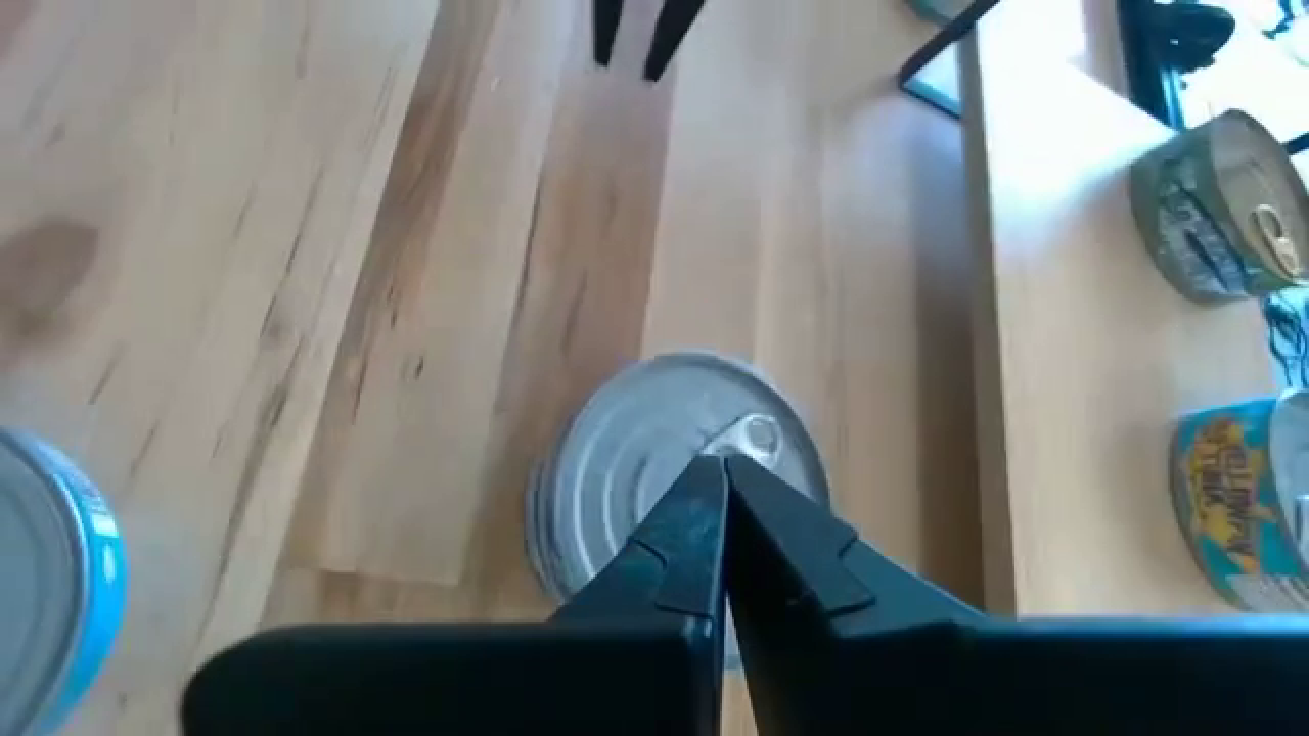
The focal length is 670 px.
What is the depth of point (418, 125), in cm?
20.5
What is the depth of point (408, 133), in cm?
20.3
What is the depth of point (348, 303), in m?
0.183
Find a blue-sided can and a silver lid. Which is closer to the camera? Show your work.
Blue-sided can: pixel (1242, 440), depth ~ 24.5 cm
Silver lid: pixel (688, 405), depth ~ 18.7 cm
Compare the depths: 18.7 < 24.5
Answer: silver lid
